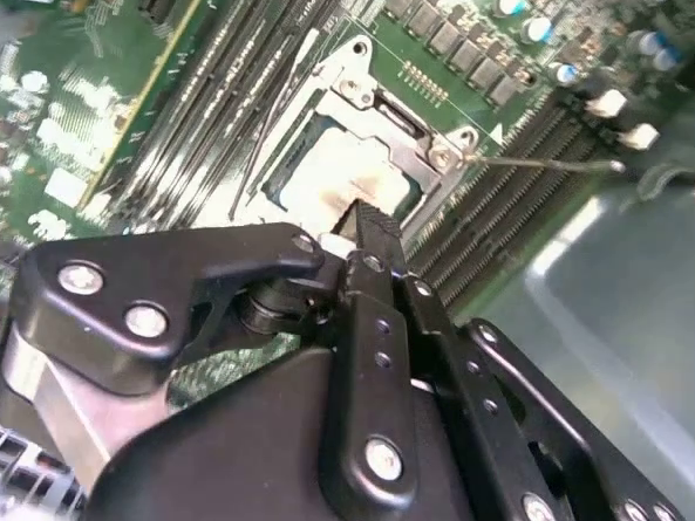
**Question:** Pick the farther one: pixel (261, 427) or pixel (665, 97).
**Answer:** That would be pixel (665, 97).

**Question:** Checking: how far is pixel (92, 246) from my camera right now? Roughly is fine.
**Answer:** I'd say 8 centimetres.

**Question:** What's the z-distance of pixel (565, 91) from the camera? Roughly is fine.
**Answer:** Roughly 19 centimetres from the viewpoint.

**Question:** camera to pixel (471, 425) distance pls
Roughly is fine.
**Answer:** Estimated at 8 centimetres.

